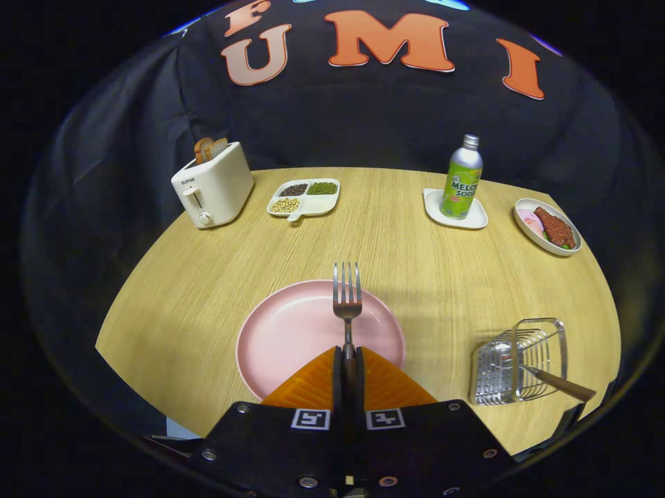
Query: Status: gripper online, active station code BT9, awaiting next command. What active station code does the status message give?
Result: BT9
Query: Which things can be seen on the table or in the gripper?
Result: There is a toaster, a divided dish of small foods, a green bottle on a white dish, a bowl of food, a pink plate, a wire basket with a brown-handled utensil, and a fork.
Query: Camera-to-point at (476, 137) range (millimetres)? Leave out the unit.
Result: 278
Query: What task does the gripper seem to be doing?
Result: It seems to be holding a fork over the table, perhaps to place it somewhere.
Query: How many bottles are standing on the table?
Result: There is one bottle on the table.
